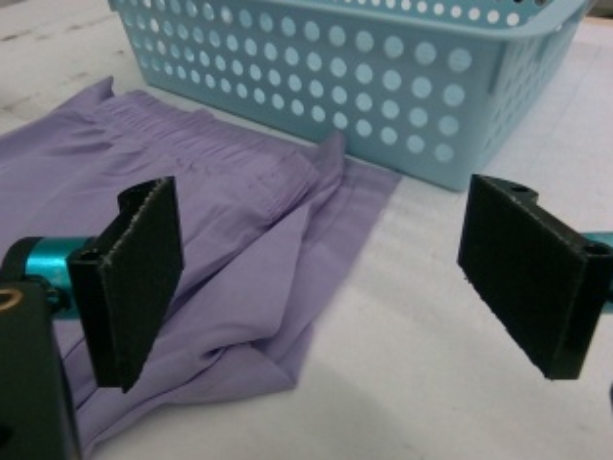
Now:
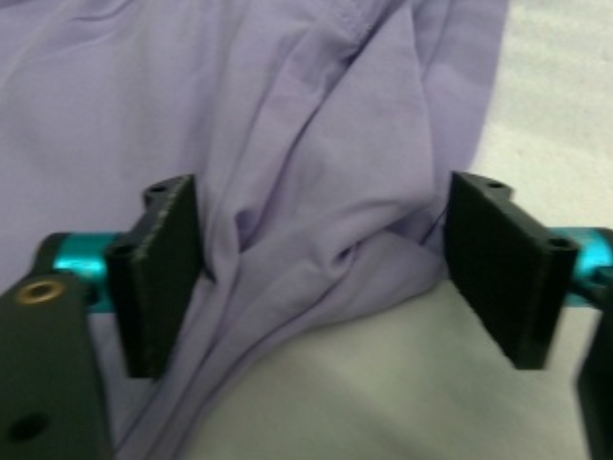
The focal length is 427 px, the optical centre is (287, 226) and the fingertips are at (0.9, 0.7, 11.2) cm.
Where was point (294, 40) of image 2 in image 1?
[223, 209]
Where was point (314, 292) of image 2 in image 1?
[186, 373]
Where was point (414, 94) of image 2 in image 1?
[290, 262]
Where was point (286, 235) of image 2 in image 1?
[179, 332]
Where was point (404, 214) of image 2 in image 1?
[259, 336]
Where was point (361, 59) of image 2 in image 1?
[271, 231]
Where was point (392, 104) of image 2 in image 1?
[274, 266]
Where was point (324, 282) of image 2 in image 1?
[192, 368]
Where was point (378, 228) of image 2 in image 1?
[244, 343]
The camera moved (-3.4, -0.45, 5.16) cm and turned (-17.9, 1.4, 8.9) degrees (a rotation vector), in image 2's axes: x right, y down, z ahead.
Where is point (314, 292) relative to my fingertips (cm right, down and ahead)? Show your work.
In image 1: (186, 373)
Lens distortion: small
Without the rotation = (186, 373) rotated by (17.9, -1.4, -8.9) degrees = (194, 249)
Shift in x = 194 − 314 = -120 px
Pixels from centre = 194 − 287 = -93 px
Depth = (focal length × move right − pixels from centre × move ahead) / shift = (427 × (-3.4) − (-93) × 5.16) / (-120) = (-1451.8 − (-479.88)) / (-120) = -971.92 / (-120) = 8.1 cm
Right of the camera = (x − centre x) × depth / focal length = (314 − 287) × 8.1 / 427 = 0.5 cm
Down from the camera = (y − centre y) × depth / focal length = (292 − 226) × 8.1 / 427 = 1.3 cm
Offset = (right, down, depth) − fingertips = (0.5, 1.3, 8.1) − (0.9, 0.7, 11.2) = (-0.4, 0.6, -3.1) cm
Is that point where the fingertips would close? maybe
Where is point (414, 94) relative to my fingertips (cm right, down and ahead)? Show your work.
In image 1: (290, 262)
Lens distortion: small
Without the rotation = (290, 262) rotated by (17.9, -1.4, -8.9) degrees = (275, 127)
Shift in x = 275 − 414 = -139 px
Pixels from centre = 275 − 287 = -12 px
Depth = (focal length × move right − pixels from centre × move ahead) / shift = (427 × (-3.4) − (-12) × 5.16) / (-139) = (-1451.8 − (-61.92)) / (-139) = -1389.88 / (-139) = 10.0 cm
Right of the camera = (x − centre x) × depth / focal length = (414 − 287) × 10.0 / 427 = 3.0 cm
Down from the camera = (y − centre y) × depth / focal length = (94 − 226) × 10.0 / 427 = -3.1 cm
Offset = (right, down, depth) − fingertips = (3.0, -3.1, 10.0) − (0.9, 0.7, 11.2) = (2.1, -3.8, -1.2) cm
Is that point where the fingertips would close? no
